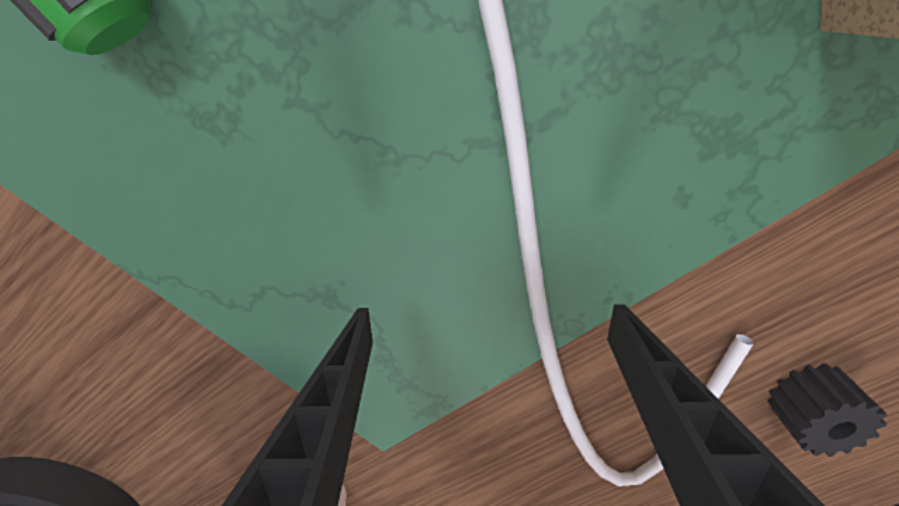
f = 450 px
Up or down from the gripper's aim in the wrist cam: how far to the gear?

Down by 5.2 cm

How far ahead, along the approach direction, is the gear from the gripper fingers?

Approximately 1.7 cm

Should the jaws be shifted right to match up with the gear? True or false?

True

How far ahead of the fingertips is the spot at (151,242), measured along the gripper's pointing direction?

Approximately 3.7 cm

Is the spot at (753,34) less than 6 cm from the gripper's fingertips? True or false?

False

